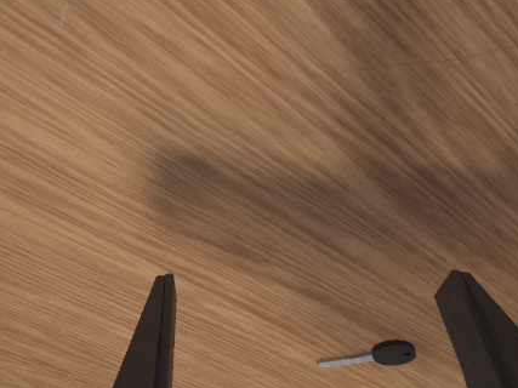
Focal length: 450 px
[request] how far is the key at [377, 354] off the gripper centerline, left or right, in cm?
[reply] That's 6.0 centimetres right.
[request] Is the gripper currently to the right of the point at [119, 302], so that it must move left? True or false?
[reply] True
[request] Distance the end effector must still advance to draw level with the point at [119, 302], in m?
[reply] 0.055 metres along the approach axis.
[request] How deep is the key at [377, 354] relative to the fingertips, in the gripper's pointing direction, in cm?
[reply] 3.7 centimetres ahead.
